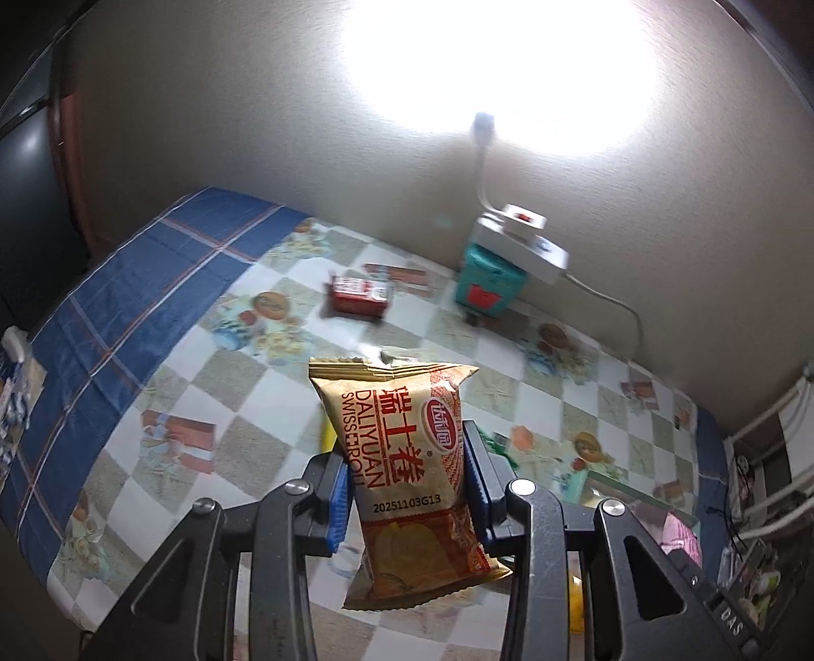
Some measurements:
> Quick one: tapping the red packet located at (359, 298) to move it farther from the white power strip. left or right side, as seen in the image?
Right.
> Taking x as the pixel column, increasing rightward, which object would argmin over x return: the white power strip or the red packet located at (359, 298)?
The red packet.
